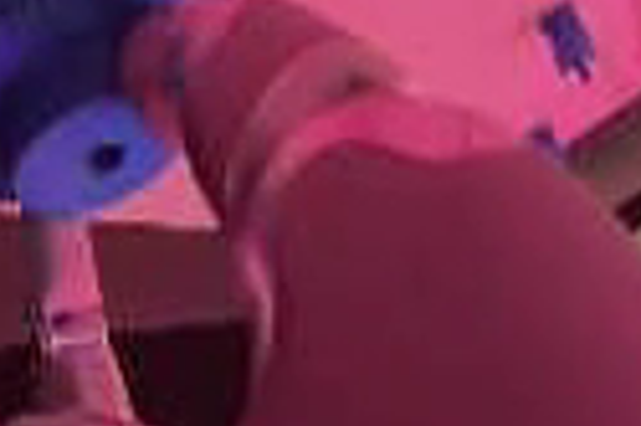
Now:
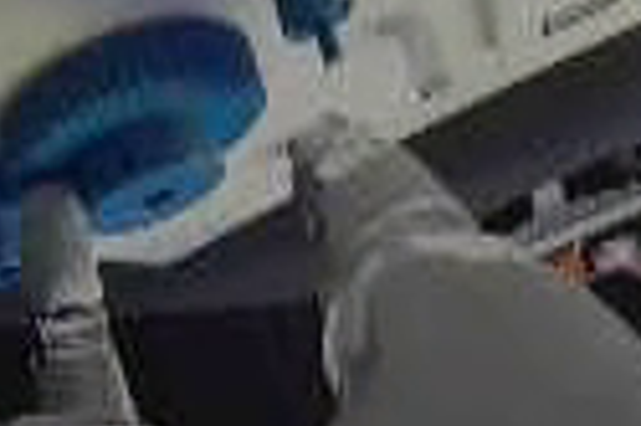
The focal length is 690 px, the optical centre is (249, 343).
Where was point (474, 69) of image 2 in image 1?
out of view
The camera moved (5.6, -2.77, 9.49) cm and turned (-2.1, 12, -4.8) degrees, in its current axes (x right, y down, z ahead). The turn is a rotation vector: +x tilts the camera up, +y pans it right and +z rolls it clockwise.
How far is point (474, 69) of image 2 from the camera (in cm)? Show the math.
Match in image 1: out of view, so can't triangulate
Depth by eye: about 21.8 cm
